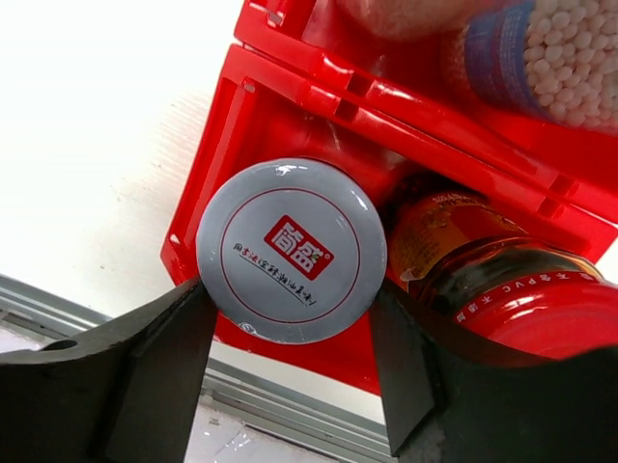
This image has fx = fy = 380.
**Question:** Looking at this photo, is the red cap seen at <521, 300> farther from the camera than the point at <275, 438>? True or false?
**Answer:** false

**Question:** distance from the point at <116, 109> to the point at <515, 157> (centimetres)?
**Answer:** 20

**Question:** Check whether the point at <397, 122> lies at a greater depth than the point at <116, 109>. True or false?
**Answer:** false

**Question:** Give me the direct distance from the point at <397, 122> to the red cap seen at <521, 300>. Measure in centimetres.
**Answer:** 7

